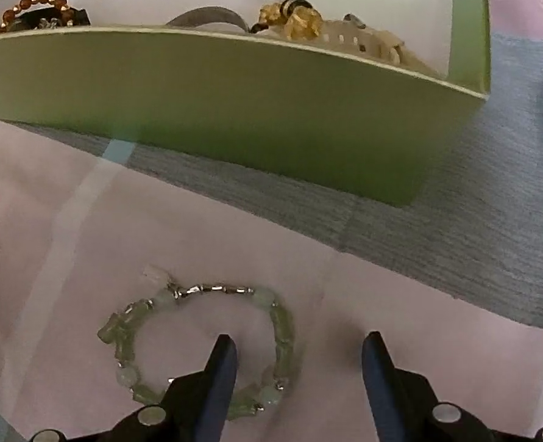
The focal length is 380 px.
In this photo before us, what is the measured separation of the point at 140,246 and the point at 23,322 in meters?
0.067

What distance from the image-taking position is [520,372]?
4.33 inches

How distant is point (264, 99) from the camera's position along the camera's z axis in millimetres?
101

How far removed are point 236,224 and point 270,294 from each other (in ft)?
0.097

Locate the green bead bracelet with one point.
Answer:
(283, 328)

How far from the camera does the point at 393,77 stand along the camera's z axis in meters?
0.076

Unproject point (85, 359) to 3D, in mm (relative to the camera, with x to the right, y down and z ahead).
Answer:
(-75, 53, 128)

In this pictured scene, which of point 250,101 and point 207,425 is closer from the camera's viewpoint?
point 207,425

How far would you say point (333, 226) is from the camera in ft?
0.452

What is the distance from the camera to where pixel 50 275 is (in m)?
0.141

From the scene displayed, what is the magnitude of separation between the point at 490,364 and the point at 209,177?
0.131 meters

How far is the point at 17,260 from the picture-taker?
14.5 cm

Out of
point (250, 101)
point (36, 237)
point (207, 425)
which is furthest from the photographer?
point (36, 237)

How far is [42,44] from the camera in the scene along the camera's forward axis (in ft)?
0.312

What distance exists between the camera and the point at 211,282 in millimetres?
135

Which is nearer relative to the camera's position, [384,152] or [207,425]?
[207,425]

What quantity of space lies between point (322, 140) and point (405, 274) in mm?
58

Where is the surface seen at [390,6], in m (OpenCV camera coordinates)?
(0.062, -0.119, 0.175)
